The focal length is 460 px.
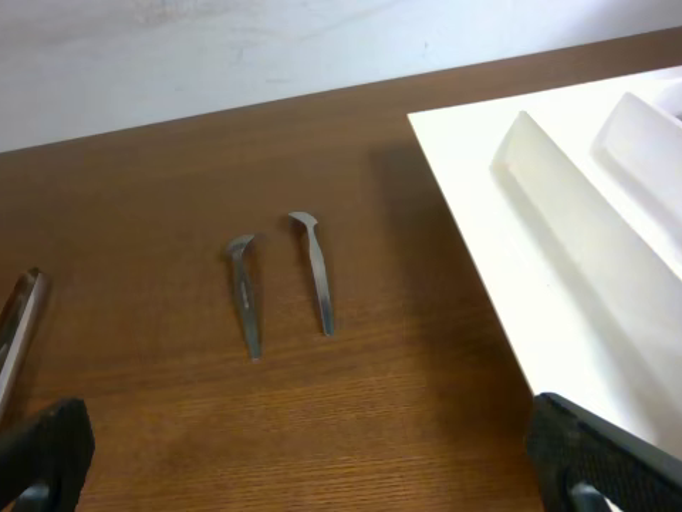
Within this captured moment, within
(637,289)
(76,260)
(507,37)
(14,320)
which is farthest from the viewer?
(507,37)

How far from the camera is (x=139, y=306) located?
13.26 inches

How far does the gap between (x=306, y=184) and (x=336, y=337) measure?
0.184 metres

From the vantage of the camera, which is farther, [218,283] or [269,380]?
[218,283]

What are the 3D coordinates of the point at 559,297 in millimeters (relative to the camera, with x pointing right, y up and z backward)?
(137, -26, -297)

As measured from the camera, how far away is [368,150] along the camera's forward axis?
463 mm

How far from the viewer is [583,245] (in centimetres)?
31.1

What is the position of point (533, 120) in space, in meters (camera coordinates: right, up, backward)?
(0.152, 0.107, -0.374)

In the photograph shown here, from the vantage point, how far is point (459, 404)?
0.824ft

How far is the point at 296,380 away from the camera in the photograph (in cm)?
27.4

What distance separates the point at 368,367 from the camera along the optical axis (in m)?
0.275

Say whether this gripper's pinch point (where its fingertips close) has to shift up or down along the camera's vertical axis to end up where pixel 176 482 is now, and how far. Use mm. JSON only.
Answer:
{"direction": "down", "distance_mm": 85}

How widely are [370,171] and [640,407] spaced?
0.278m

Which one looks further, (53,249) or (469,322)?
(53,249)

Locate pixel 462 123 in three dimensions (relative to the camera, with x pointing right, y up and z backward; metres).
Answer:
(0.100, 0.110, -0.389)

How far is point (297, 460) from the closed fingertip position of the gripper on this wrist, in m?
0.161

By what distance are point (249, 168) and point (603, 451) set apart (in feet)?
1.412

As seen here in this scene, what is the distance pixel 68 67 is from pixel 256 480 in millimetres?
541

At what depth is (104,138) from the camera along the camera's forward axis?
57.5cm

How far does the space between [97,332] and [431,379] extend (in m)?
0.234

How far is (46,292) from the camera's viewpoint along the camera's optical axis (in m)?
0.362

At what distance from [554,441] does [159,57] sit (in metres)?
0.591

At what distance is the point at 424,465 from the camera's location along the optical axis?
0.751 feet

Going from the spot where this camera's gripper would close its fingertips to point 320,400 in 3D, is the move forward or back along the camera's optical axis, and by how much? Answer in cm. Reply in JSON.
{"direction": "forward", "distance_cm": 16.8}

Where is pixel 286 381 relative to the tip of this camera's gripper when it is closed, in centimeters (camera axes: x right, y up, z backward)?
(-2.6, -4.1, -17.9)

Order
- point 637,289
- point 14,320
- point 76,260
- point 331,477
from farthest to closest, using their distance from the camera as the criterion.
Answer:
point 76,260 > point 14,320 > point 637,289 > point 331,477

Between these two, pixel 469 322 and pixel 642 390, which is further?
pixel 469 322
